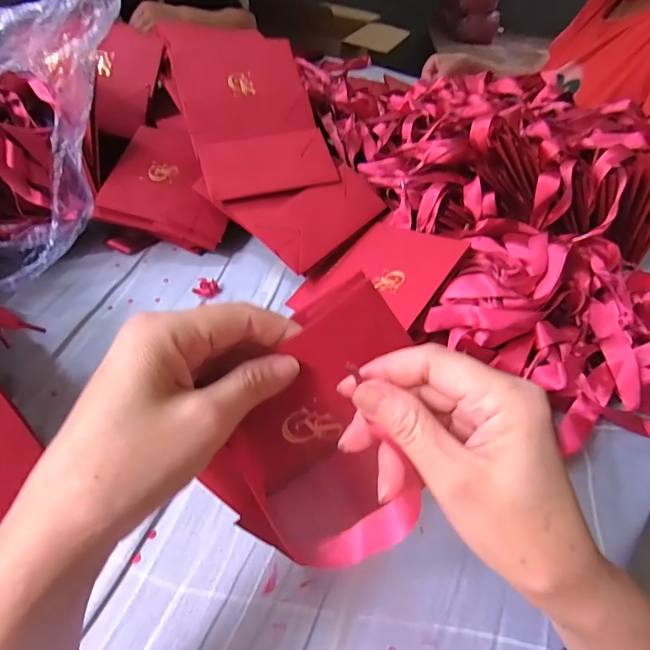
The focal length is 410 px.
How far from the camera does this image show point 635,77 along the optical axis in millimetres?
666

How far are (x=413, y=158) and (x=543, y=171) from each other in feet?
0.47

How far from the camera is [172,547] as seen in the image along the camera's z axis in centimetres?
27.3

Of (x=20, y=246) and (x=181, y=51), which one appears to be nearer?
(x=20, y=246)

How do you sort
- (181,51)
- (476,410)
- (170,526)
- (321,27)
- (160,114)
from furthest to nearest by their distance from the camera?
(321,27) > (160,114) > (181,51) > (170,526) > (476,410)

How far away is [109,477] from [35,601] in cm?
4.2

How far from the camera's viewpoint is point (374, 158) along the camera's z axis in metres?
0.53

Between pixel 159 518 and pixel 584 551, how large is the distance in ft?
0.82

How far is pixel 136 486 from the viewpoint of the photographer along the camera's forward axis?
0.14 meters

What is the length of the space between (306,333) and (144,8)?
3.559ft

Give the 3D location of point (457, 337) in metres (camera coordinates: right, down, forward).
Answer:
(0.120, 0.011, 0.376)

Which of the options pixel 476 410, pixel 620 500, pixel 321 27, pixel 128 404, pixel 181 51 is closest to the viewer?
pixel 128 404

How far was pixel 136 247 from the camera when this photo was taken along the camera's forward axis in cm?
48.5

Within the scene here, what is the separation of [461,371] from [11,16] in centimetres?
51.7

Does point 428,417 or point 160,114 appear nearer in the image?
point 428,417

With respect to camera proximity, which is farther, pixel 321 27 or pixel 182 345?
pixel 321 27

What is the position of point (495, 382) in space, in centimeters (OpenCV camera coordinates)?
(6.8, 2.3, 16.7)

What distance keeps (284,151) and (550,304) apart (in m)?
0.31

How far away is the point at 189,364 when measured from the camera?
165 millimetres

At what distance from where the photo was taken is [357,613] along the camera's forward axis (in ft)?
0.83

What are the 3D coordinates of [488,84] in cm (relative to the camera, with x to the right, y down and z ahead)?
(23.0, -33.7, 58.3)

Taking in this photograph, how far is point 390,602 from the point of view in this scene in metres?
0.26

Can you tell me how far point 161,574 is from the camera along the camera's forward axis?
0.26m
